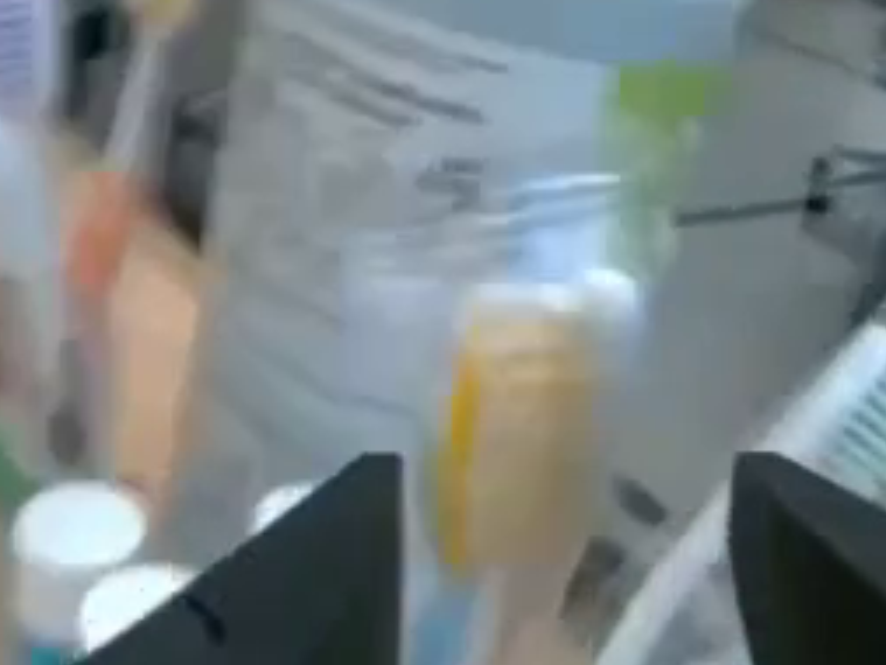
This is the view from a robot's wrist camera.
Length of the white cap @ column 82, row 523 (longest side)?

About 2.7 cm, I think.

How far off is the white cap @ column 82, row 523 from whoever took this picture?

Depth: 19.9 cm.

